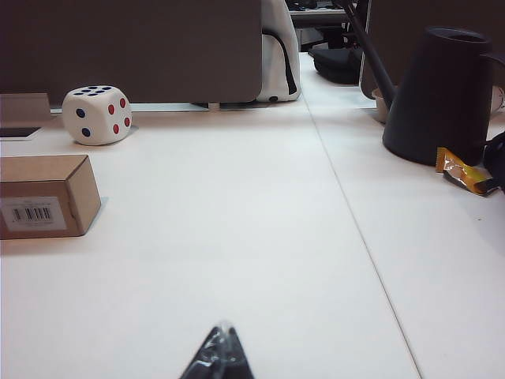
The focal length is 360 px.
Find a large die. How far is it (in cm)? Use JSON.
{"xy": [95, 110], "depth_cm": 56.7}
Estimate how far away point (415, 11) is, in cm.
65.1
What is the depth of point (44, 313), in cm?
29.2
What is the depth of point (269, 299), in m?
0.301
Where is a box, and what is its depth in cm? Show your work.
Position in the image: (50, 199)
Edge pixels: (48, 155), (51, 237)
Size in pixels = √((51 − 48)² + (237 − 155)²) = 82 px
Real size ≈ 8.9 cm
Distance from the camera = focal length × real size ÷ size in pixels = 360 × 8.9 ÷ 82 = 39.1 cm
